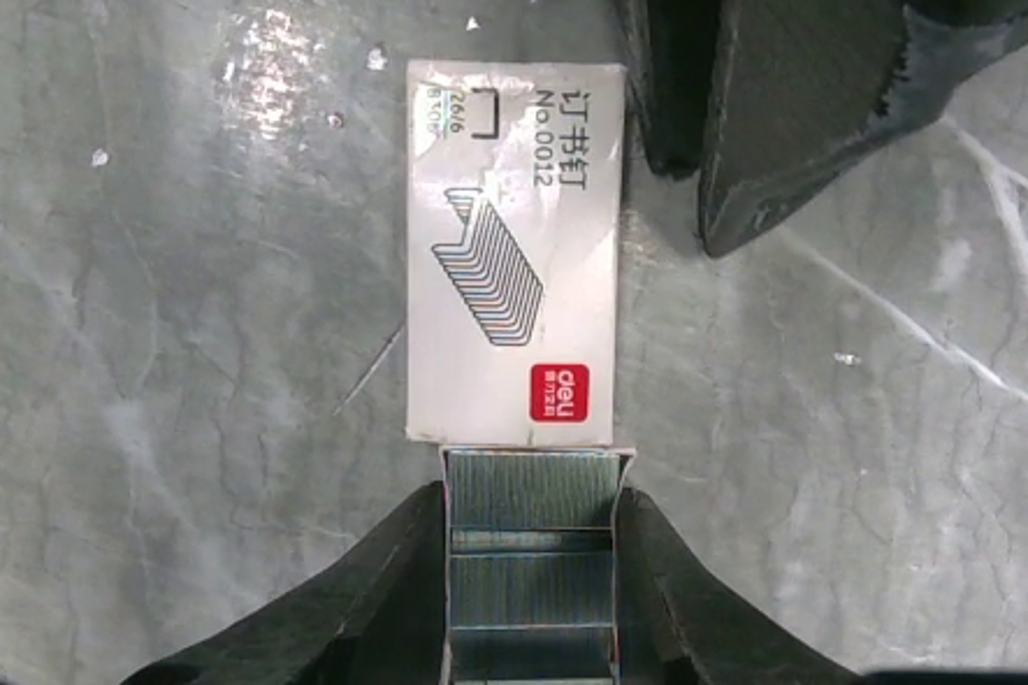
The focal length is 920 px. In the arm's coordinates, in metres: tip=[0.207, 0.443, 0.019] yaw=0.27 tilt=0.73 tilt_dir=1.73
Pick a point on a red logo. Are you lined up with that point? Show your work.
Red logo: at (558, 384)
Where the gripper would land, going straight down: (529, 514)
Offset right in the picture ≈ 0.005 m
Offset up in the picture ≈ 0.021 m
Picture right, in the arm's axes = (cos(yaw), sin(yaw)) = (cos(0.27), sin(0.27)) = (0.964, 0.267)
Picture up, in the arm's axes = (-sin(yaw), cos(yaw)) = (-0.267, 0.964)
Move = offset right * picture right + offset up * picture up = 0.005 * (0.964, 0.267) + 0.021 * (-0.267, 0.964) = (-0.001, 0.022) m
Goal = tip + move = (0.207, 0.443) + (-0.001, 0.022) = (0.206, 0.465) m
Length of the move = sqrt((-0.001)^2 + 0.022^2) = 0.022 m
Lined up (within 0.02 m)? 0.022 >= 0.02, so no
